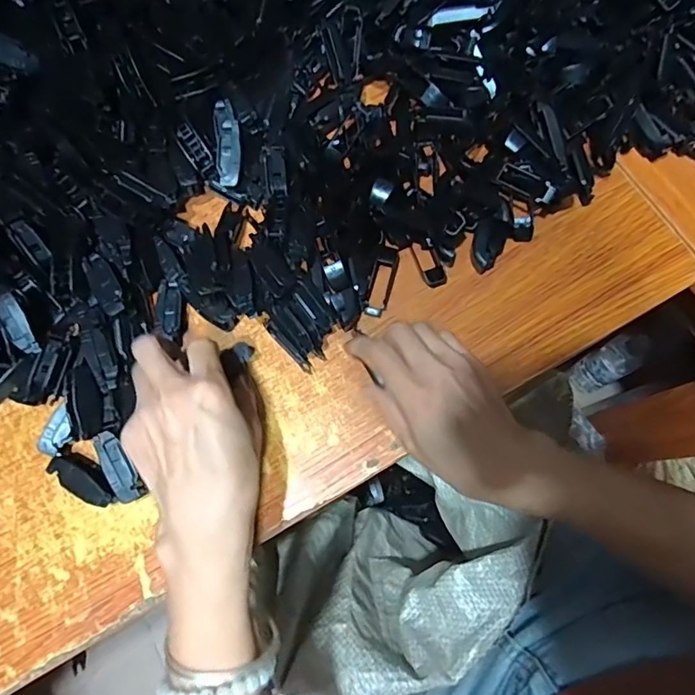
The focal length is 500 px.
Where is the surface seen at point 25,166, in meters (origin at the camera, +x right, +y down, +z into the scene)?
(-0.225, -0.126, 0.347)

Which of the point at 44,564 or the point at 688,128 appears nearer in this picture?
the point at 44,564

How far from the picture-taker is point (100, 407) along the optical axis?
0.339 m

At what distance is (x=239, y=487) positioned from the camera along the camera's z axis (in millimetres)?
271

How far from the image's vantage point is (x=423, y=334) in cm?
32.5

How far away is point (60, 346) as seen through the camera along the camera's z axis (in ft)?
1.108

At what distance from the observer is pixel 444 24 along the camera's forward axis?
1.273 feet

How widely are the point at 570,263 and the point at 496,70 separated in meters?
0.158

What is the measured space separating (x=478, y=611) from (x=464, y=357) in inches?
9.25

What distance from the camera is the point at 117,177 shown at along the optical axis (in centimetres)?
34.7

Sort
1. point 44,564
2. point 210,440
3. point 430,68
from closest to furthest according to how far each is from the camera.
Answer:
point 210,440 → point 44,564 → point 430,68

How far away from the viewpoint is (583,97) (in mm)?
387

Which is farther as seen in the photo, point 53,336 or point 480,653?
point 480,653

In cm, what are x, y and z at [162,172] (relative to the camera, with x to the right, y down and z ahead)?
(-13.8, -13.0, 36.9)

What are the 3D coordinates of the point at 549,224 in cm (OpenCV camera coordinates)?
(15.7, -9.6, 38.4)

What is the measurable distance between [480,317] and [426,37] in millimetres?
224

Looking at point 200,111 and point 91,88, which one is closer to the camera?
point 91,88

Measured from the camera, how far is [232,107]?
382 millimetres

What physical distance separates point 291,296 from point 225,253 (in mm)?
54

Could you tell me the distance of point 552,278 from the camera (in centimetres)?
37.1

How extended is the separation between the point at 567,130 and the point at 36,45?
40.3 cm

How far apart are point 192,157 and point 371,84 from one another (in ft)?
0.558

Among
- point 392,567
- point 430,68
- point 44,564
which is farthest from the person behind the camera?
point 392,567
